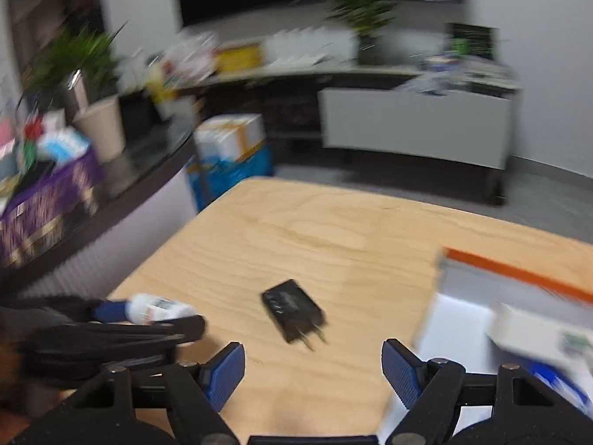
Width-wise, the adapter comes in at 3.5 centimetres.
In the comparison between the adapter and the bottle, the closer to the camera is the bottle.
